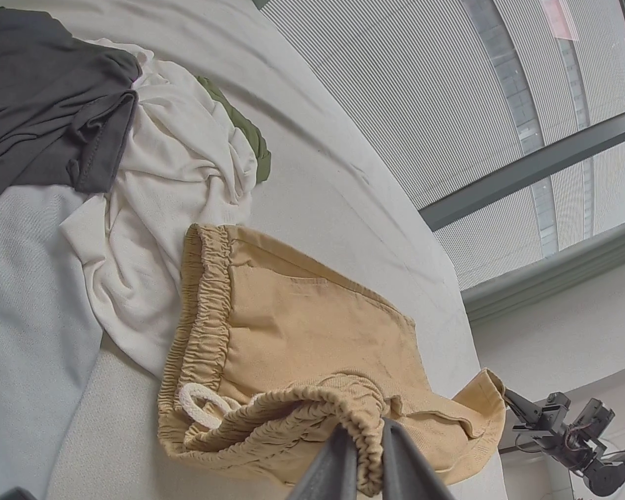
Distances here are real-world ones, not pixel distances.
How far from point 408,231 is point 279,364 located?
774mm

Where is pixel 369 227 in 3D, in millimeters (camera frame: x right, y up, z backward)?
(127, 53, -570)

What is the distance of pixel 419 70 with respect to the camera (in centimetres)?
93.4

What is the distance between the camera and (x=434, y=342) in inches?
22.89

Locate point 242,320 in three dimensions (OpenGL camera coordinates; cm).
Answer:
(-5.2, -5.0, -18.1)

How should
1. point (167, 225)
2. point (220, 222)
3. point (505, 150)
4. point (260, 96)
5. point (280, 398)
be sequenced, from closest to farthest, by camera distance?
point (280, 398) < point (167, 225) < point (220, 222) < point (260, 96) < point (505, 150)

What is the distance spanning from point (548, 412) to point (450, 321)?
582 mm

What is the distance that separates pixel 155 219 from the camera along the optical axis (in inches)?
6.72

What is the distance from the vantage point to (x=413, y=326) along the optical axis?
1.638 feet

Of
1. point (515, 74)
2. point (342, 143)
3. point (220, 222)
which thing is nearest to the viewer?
point (220, 222)

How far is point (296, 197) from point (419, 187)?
3.749ft

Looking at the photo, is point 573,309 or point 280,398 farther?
point 573,309

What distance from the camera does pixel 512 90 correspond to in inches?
34.94

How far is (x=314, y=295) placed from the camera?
1.029 feet

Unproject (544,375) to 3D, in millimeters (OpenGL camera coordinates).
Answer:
(1627, -860, -1189)

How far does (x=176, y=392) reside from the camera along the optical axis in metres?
0.139

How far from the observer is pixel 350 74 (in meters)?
0.988

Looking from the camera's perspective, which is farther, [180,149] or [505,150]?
[505,150]

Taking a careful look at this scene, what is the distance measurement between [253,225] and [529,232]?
68.85 inches

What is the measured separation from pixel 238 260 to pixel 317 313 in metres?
0.133

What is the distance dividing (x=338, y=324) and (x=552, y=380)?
1973 millimetres

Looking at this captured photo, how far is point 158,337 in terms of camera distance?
16.6 cm

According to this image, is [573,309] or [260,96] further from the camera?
[573,309]
